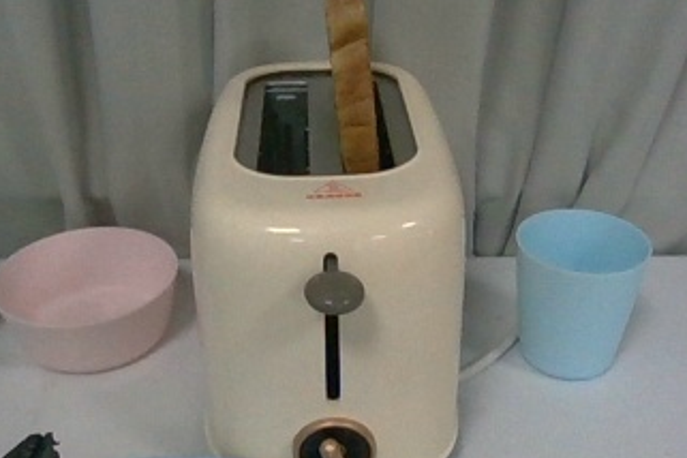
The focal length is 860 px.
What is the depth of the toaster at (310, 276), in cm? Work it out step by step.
Actual span ≈ 12.3 cm
Opposite edges: (193, 276), (463, 276)
Apparent span = 463 - 193 = 270 px
Depth = focal length * actual span / apparent span = 860 * 12.3 / 270 = 39.2 cm
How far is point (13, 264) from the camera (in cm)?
56.5
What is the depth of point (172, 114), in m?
0.551
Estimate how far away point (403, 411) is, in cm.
40.4
